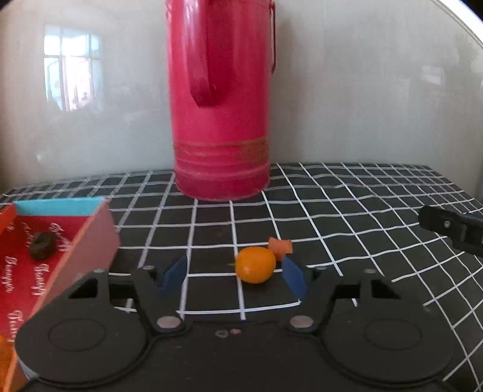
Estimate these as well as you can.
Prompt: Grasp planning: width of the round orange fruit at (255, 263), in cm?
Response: 3.2

